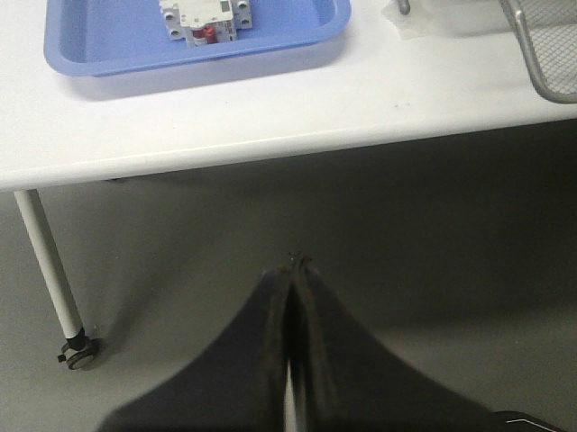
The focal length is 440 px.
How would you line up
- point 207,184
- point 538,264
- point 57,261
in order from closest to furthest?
point 57,261 → point 538,264 → point 207,184

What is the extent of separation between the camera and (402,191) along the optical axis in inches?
46.89

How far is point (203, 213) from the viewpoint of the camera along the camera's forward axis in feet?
3.996

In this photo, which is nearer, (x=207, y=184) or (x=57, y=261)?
(x=57, y=261)

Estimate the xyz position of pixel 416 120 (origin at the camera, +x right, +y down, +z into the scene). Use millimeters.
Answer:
(107, -64, 372)

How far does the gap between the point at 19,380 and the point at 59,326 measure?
14.3 centimetres

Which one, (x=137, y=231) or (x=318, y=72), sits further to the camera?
(x=137, y=231)

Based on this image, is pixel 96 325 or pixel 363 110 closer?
pixel 363 110

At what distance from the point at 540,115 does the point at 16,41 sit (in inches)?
18.80

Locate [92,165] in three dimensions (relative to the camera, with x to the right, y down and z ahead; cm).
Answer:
(-16.1, -2.5, 36.5)

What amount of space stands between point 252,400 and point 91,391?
115.7cm

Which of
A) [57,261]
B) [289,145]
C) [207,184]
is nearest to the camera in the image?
[289,145]

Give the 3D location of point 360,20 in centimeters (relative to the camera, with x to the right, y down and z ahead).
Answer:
(6.7, -16.6, 42.1)

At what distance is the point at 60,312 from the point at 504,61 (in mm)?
1008

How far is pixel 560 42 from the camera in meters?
0.388

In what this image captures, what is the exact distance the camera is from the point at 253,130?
37.2cm

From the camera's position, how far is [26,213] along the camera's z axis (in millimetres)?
804

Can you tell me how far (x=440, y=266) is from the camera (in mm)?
1094

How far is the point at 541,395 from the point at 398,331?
0.312 m

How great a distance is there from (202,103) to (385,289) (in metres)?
0.825

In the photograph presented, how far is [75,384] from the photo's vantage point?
1.046 m

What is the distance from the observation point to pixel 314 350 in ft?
0.263

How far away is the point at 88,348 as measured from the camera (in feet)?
3.547
